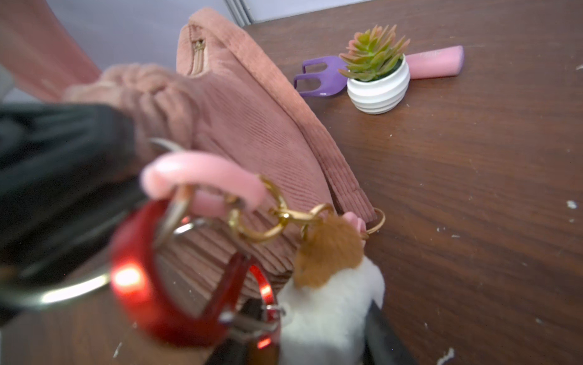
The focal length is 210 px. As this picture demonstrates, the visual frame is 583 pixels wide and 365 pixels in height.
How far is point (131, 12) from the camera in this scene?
0.507 metres

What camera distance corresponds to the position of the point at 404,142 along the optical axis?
0.210 m

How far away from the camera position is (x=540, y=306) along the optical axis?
4.30 inches

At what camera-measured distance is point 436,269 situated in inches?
5.59

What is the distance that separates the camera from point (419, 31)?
0.296 meters

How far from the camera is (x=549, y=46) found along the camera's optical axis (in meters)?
0.191

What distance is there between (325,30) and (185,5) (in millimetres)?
406

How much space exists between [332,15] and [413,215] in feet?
1.540

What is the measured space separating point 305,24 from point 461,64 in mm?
387

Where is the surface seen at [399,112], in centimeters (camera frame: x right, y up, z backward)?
(12.4, 7.4, -23.3)

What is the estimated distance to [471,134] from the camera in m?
0.179

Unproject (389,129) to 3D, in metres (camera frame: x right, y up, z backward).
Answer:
(0.110, 0.055, -0.227)

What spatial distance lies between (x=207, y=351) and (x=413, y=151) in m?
0.260

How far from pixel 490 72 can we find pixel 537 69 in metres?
0.034

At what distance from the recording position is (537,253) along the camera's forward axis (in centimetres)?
12.1

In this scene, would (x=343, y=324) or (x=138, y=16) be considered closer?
(x=343, y=324)

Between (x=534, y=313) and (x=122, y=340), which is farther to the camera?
(x=122, y=340)

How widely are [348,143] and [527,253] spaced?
0.169m

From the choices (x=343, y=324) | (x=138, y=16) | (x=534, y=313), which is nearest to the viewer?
(x=343, y=324)

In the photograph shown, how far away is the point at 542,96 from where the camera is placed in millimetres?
168

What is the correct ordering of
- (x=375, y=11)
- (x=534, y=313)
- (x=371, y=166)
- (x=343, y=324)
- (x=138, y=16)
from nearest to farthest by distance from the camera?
(x=343, y=324)
(x=534, y=313)
(x=371, y=166)
(x=375, y=11)
(x=138, y=16)

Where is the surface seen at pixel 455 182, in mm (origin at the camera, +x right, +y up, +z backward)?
(135, 0, -165)

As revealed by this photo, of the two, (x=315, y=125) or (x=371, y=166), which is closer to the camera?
(x=315, y=125)
